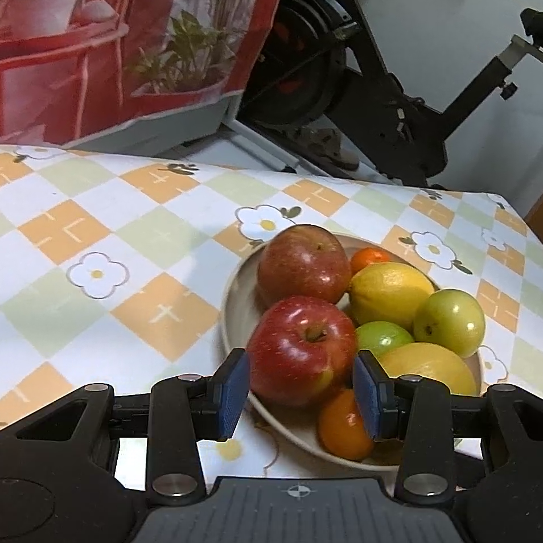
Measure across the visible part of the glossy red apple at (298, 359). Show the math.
Actual span ≈ 6.0 cm
Edges: (287, 406), (313, 298)
Span in the image = √((313 − 287)² + (406 − 298)²) = 111 px
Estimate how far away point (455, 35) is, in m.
1.174
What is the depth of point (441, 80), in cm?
126.9
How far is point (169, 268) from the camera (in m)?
0.296
